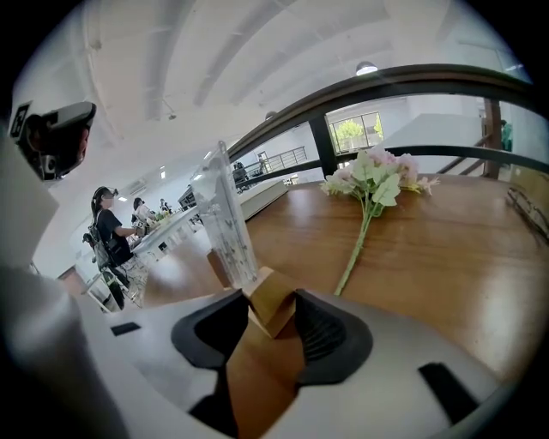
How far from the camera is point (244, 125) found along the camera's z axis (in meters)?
4.225

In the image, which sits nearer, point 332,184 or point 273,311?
point 273,311

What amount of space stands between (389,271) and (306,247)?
0.347ft

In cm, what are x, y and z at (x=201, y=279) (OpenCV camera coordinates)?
(-13.3, 10.1, 20.9)

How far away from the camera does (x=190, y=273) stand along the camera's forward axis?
0.236m

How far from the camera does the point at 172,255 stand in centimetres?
37.5

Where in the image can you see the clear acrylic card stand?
(226,225)

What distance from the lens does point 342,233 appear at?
0.171 m

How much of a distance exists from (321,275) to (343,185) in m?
0.195

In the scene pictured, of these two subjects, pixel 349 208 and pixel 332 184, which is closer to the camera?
pixel 349 208

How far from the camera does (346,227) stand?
0.583 ft

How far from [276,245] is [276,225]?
0.066 metres

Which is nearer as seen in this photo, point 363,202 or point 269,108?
point 363,202

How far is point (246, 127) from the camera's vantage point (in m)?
4.284

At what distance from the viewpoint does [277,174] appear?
632mm

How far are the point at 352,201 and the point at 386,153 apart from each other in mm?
115

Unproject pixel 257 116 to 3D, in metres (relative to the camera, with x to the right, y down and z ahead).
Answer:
(-0.649, -4.338, 4.314)

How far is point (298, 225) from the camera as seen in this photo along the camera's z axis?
0.236 metres
